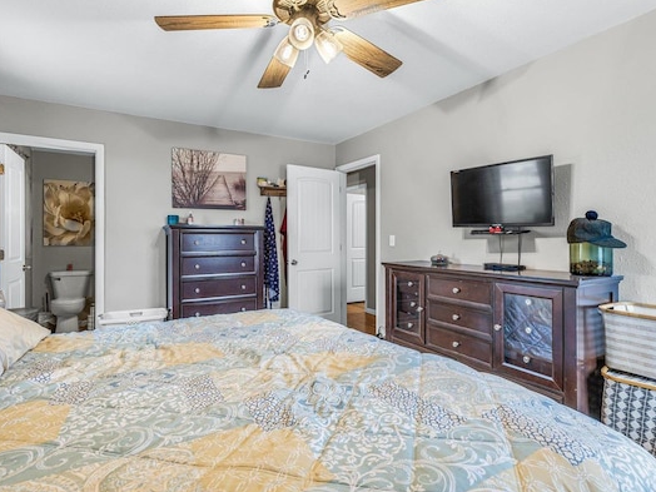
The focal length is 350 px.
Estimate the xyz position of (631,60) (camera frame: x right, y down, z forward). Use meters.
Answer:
(1.80, -1.10, 2.10)

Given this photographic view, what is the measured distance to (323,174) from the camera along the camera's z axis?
14.8ft

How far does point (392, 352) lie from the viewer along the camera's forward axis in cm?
140

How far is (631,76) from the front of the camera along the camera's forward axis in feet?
6.90

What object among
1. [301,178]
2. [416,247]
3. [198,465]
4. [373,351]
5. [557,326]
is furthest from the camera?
[301,178]

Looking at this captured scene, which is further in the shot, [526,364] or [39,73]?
[39,73]

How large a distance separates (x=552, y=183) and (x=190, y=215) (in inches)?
133

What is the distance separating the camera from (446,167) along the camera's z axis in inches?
129

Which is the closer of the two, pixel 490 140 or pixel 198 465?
pixel 198 465

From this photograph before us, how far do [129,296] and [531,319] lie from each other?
3.61 metres

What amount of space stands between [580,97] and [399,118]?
1731mm

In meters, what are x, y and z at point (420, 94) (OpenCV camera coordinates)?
(0.82, -1.36, 3.17)

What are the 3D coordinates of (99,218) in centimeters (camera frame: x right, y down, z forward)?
(-225, -27, 348)

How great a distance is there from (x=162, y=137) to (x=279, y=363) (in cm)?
338

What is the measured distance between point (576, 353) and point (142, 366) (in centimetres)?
211

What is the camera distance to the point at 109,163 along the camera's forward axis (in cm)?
356

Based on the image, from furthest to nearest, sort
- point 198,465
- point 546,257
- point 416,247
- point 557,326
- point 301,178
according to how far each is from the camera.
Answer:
point 301,178
point 416,247
point 546,257
point 557,326
point 198,465

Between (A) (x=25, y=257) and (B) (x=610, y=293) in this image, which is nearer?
(B) (x=610, y=293)

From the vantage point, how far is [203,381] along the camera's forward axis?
1.13 m

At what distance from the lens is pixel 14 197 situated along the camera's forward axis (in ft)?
11.1

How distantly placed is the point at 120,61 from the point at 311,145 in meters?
2.53

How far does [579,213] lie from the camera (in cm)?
236

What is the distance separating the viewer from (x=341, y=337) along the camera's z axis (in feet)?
5.30
